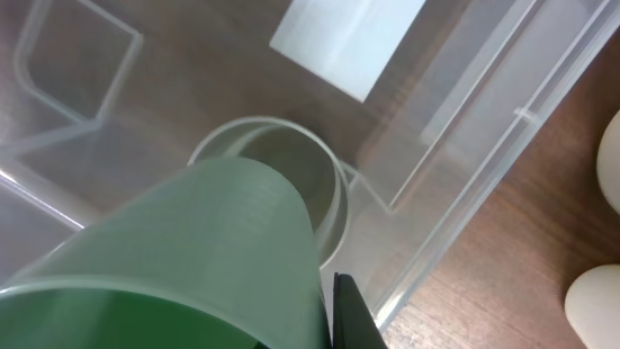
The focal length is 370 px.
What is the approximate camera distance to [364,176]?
25.2cm

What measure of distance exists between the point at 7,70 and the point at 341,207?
0.841 ft

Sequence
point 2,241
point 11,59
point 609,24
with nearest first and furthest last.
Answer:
1. point 609,24
2. point 11,59
3. point 2,241

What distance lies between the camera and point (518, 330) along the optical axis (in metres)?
0.268

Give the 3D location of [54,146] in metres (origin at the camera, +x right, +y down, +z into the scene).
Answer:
(-0.187, -0.020, 0.267)

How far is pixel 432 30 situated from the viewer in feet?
0.746

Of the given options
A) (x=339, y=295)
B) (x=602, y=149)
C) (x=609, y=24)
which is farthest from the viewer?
(x=602, y=149)

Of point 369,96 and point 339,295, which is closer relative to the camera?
point 339,295

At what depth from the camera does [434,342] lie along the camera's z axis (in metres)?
0.276

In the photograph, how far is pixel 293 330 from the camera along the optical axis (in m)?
0.067

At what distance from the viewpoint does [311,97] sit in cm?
24.3

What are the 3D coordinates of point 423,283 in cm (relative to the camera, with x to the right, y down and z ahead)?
(8.3, 7.9, 26.6)

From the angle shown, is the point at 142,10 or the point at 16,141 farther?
the point at 16,141

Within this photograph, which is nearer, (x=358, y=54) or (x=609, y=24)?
(x=609, y=24)

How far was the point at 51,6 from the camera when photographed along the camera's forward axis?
244 mm

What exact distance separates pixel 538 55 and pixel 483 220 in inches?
6.12

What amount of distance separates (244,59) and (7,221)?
0.225 m

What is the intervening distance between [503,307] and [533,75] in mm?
207

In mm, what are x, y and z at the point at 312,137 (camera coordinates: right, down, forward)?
(2, -25, 246)

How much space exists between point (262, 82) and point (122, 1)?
108 mm

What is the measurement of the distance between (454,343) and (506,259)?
7.6 centimetres

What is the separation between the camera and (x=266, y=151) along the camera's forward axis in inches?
9.99

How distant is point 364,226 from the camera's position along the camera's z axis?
0.852ft
